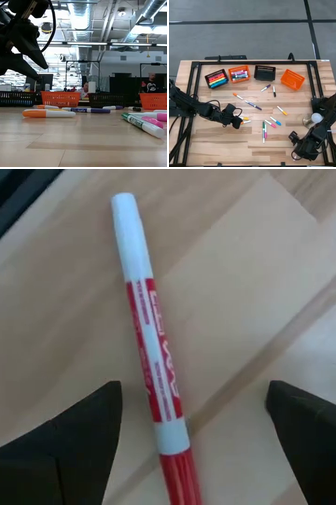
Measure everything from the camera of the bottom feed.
On which side, left or right, of the fingers is the red-and-white marker at (151, 355)?
left

From the gripper's perspective, how far above or below its aim is the red-and-white marker at (151, 355), in centimetres?
up 1.6

